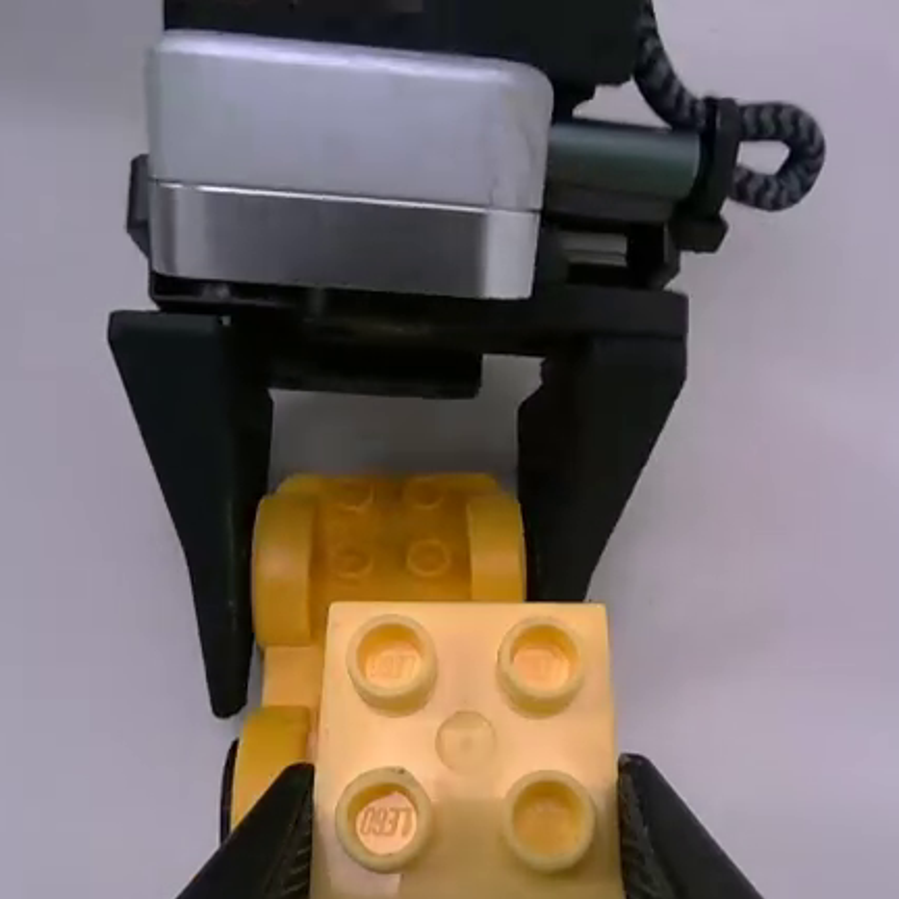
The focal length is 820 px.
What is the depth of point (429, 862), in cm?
8.0
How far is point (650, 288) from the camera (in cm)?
15.4
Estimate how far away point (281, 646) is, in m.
0.161
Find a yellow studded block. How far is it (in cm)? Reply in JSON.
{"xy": [467, 868], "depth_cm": 8.0}
